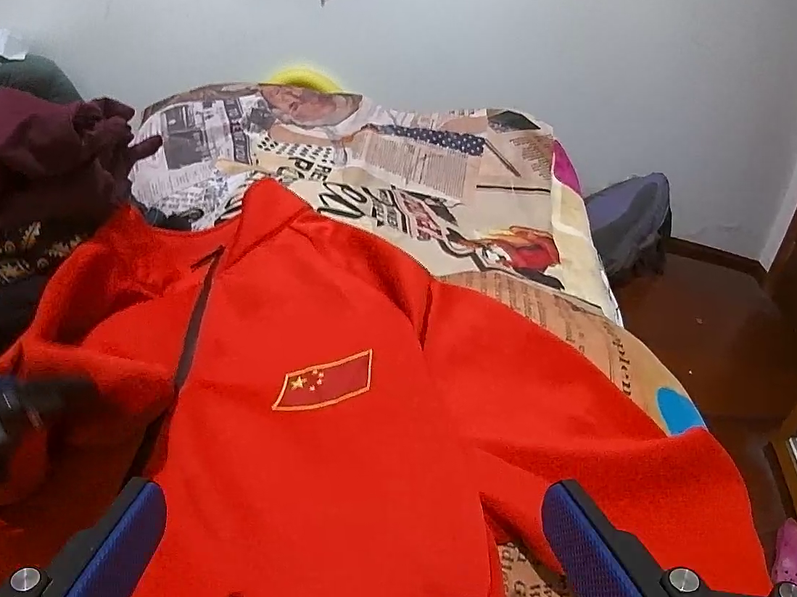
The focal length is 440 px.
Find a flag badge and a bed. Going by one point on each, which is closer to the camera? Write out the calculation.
Flag badge: at (325, 380), depth ≈ 24.7 cm
Bed: at (553, 221), depth ≈ 59.6 cm
Depths: 24.7 < 59.6
Closer: flag badge
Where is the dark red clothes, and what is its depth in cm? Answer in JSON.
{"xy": [9, 170], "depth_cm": 23.6}
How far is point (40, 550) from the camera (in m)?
0.171
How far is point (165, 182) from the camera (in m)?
0.536
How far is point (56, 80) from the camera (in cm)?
102.4
